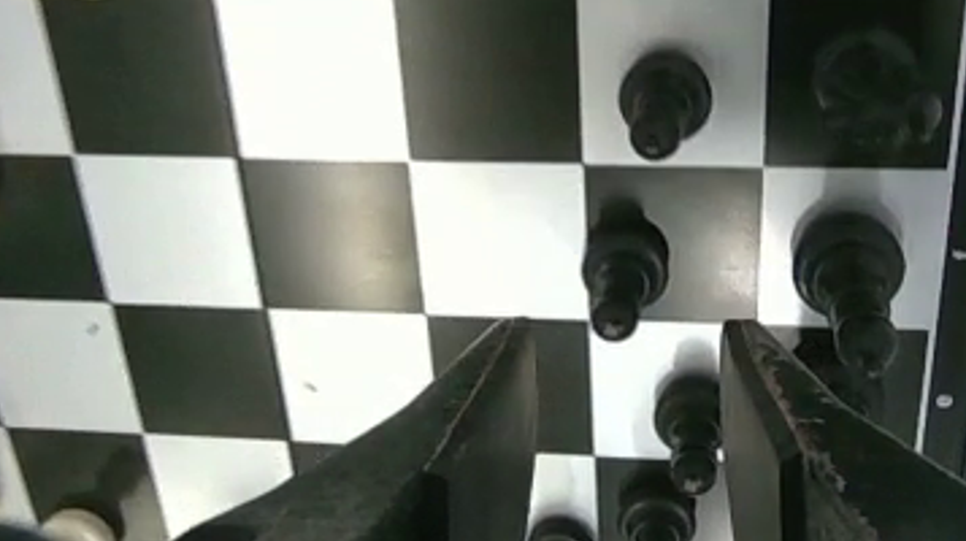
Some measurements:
**Question:** With col = int(2 * x / width), which index would the black pawn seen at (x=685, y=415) get, column 0 or column 1?
a. column 1 b. column 0
**Answer:** a. column 1

**Question:** Scanning this image right to left, as in Arabic, would you reach the board seen at (x=331, y=147) after or before the centre?
a. before b. after
**Answer:** b. after

